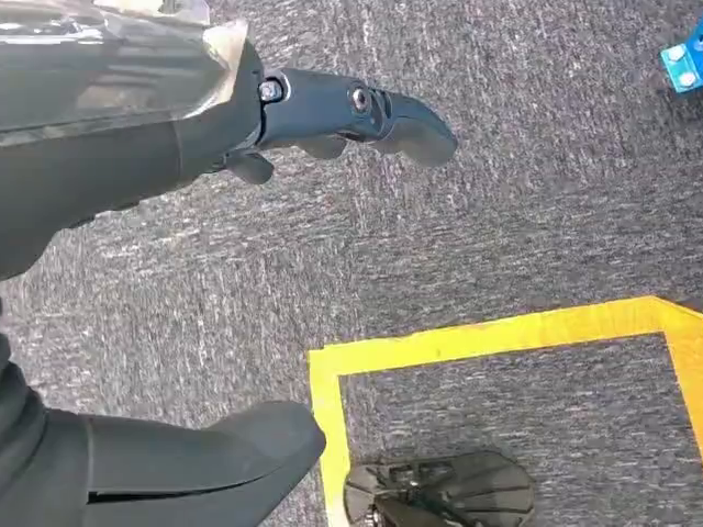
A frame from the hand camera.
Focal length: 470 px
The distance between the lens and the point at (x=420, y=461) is 513 mm.
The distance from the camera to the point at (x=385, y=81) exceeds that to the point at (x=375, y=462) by 110 mm.
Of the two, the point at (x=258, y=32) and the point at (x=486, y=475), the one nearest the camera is the point at (x=486, y=475).
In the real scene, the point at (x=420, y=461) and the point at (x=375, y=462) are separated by 51 mm, point to point.
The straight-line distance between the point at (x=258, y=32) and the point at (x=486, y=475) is 677 mm.
